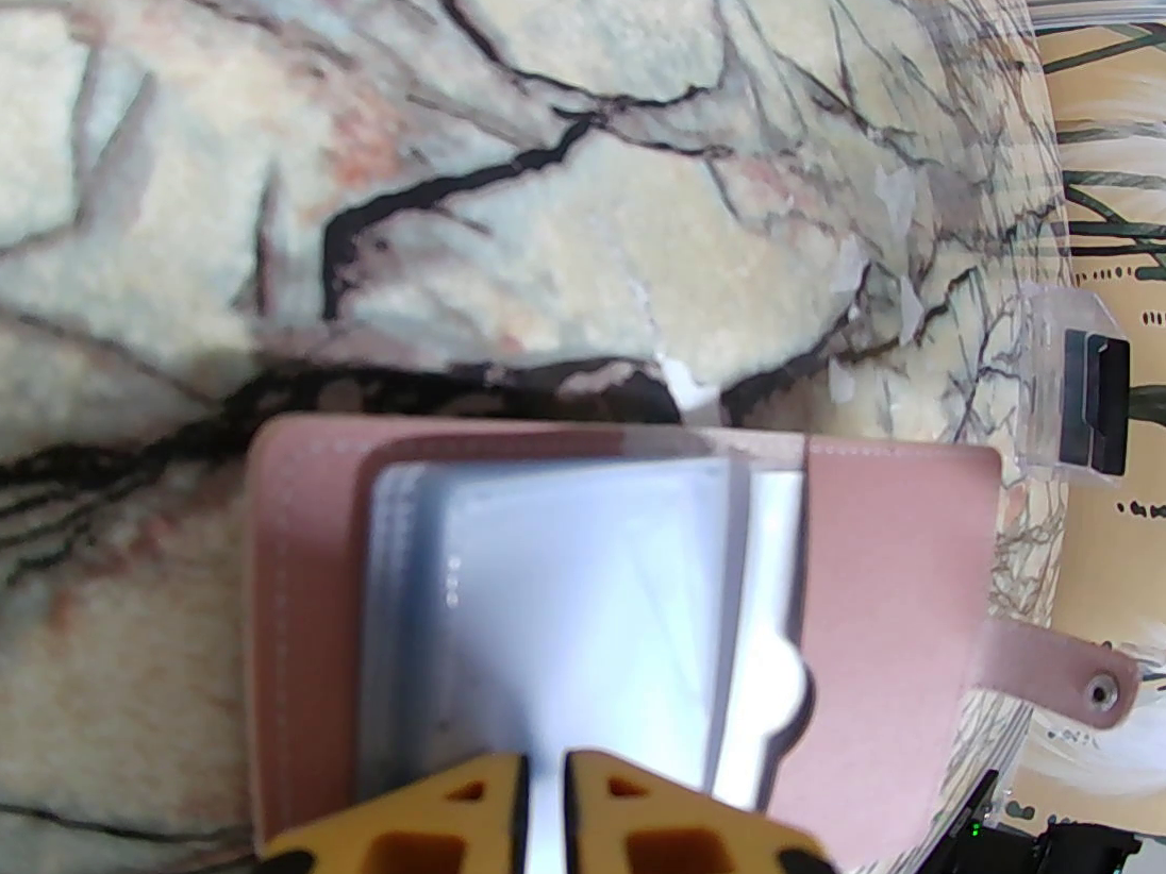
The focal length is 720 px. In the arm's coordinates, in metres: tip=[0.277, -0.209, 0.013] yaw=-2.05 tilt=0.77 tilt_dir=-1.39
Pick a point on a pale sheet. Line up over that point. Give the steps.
Pale sheet: pixel (567, 593)
Spot straight below the gripper: (474, 730)
Error right in the image ≈ 0.005 m
Error up in the image ≈ 0.024 m
Image right, in the arm's axes = (cos(yaw), sin(yaw)) = (cos(-2.05), sin(-2.05)) = (-0.461, -0.887)
Image up, in the arm's axes = (-sin(yaw), cos(yaw)) = (0.887, -0.461)
Move = error right × image right + error up × image up = 0.005 × (-0.461, -0.887) + 0.024 × (0.887, -0.461) = (0.019, -0.015) m
Goal = tip + move = (0.277, -0.209) + (0.019, -0.015) = (0.296, -0.224) m
Distance to move = √(0.019² + (-0.015)²) = 0.024 m
Lined up before the move (within 0.02 m)? 0.024 ≥ 0.02, so no
